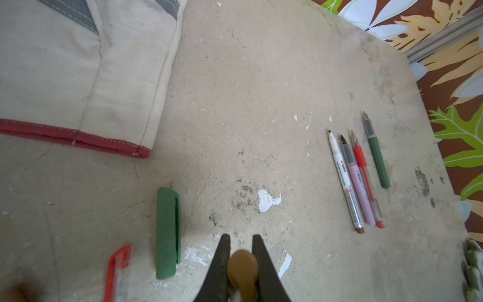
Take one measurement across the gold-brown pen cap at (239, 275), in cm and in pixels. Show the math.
Real size ≈ 1.1 cm
Edge pixels: (227, 275), (258, 275)
Size in the image = 258 - 227 = 31 px
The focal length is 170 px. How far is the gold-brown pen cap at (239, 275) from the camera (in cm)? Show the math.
Distance = focal length * real size / size in the image = 170 * 1.1 / 31 = 6.0 cm
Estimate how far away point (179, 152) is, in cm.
14.8
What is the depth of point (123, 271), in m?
0.114
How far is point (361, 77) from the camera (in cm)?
33.4
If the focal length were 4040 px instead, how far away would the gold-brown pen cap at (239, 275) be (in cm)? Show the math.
Distance = focal length * real size / size in the image = 4040 * 1.1 / 31 = 143.4 cm
